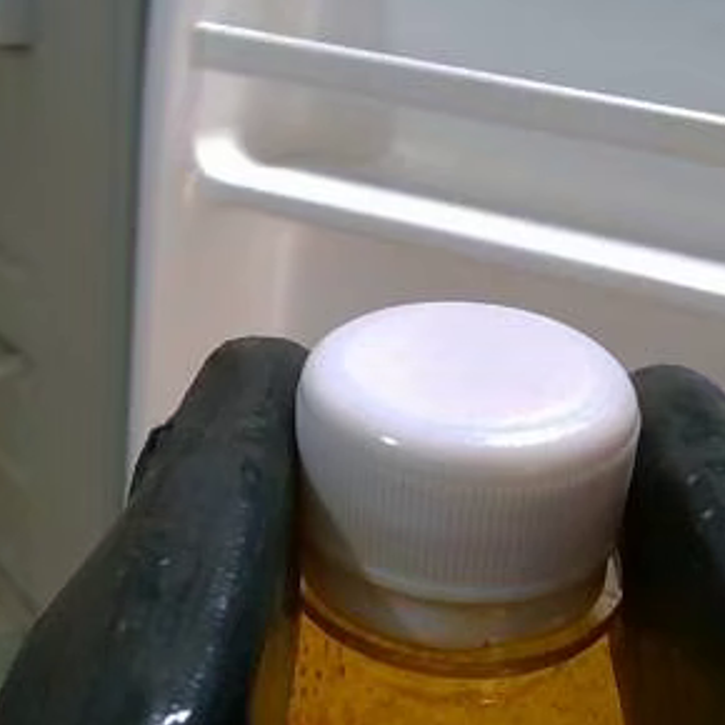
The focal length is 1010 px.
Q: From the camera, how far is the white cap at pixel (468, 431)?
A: ~76 mm
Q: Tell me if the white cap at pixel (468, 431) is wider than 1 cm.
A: Yes
